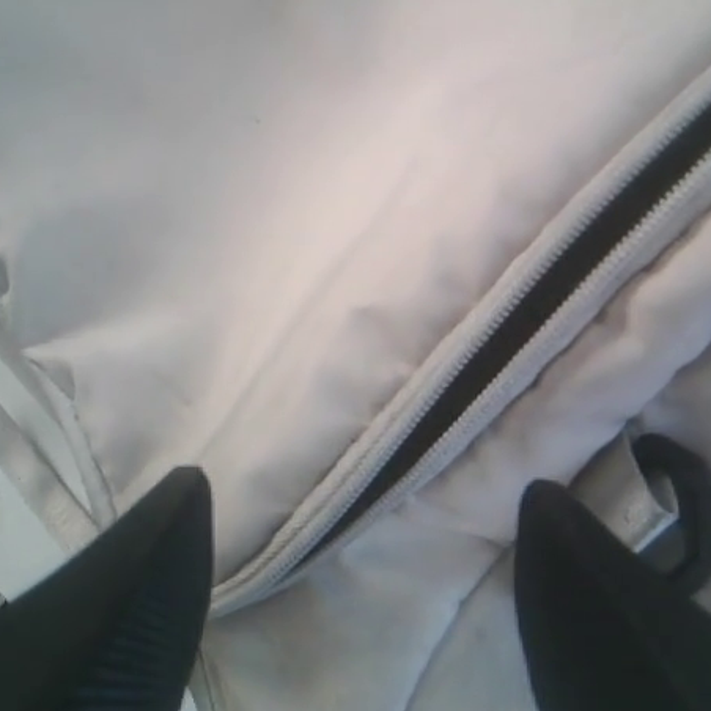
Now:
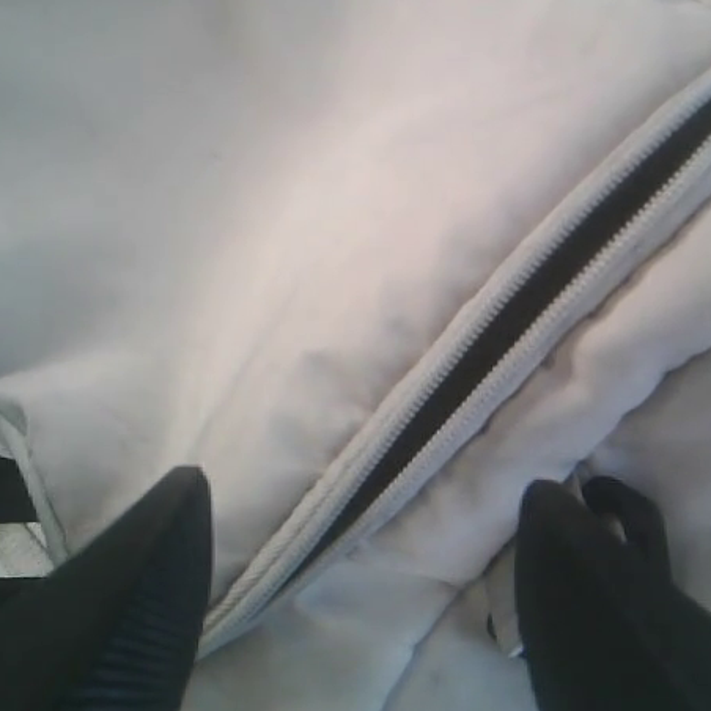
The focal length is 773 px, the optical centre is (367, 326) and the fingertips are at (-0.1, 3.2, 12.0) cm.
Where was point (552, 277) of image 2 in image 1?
[609, 229]
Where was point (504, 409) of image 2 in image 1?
[556, 363]
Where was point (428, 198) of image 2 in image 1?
[479, 154]
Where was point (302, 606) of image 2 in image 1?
[348, 559]
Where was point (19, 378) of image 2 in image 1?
[67, 341]
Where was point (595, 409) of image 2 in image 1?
[648, 364]
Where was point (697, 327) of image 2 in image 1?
out of view
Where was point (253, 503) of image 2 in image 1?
[297, 455]
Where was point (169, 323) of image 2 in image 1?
[212, 286]
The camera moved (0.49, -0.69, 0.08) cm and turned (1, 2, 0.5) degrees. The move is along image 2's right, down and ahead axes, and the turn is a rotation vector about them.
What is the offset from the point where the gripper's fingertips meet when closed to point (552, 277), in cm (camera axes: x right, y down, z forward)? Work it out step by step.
Same point in image 1: (609, 229)
Lens distortion: small
With the camera's turn undone = (609, 229) rotated by (-1, -2, -0.5) degrees = (578, 242)
Parallax in y = 242 - 277 = -35 px
Pixels from centre = 242 - 326 = -84 px
Depth = (focal length · move down - pixels from centre · move ahead) / parallax = (773 · (-0.69) - (-84) · 0.08) / (-35) = (-533.37 - (-6.72)) / (-35) = -526.65 / (-35) = 15.0 cm
Right of the camera = (x - centre x) · depth / focal length = (552 - 367) · 15.0 / 773 = 3.6 cm
Down from the camera = (y - centre y) · depth / focal length = (277 - 326) · 15.0 / 773 = -1.0 cm
Offset = (right, down, depth) - fingertips = (3.6, -1.0, 15.0) - (-0.1, 3.2, 12.0) = (3.7, -4.2, 3.0) cm
Between the fingers? no
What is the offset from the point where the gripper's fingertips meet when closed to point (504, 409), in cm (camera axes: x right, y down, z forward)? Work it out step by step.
Same point in image 1: (556, 363)
Lens distortion: small
With the camera's turn undone = (556, 363) rotated by (-1, -2, -0.5) degrees = (528, 375)
Parallax in y = 375 - 409 = -34 px
Pixels from centre = 375 - 326 = 49 px
Depth = (focal length · move down - pixels from centre · move ahead) / parallax = (773 · (-0.69) - 49 · 0.08) / (-34) = (-533.37 - 3.92) / (-34) = -537.29 / (-34) = 15.8 cm
Right of the camera = (x - centre x) · depth / focal length = (504 - 367) · 15.8 / 773 = 2.8 cm
Down from the camera = (y - centre y) · depth / focal length = (409 - 326) · 15.8 / 773 = 1.7 cm
Offset = (right, down, depth) - fingertips = (2.8, 1.7, 15.8) - (-0.1, 3.2, 12.0) = (2.9, -1.5, 3.8) cm
Between the fingers? no
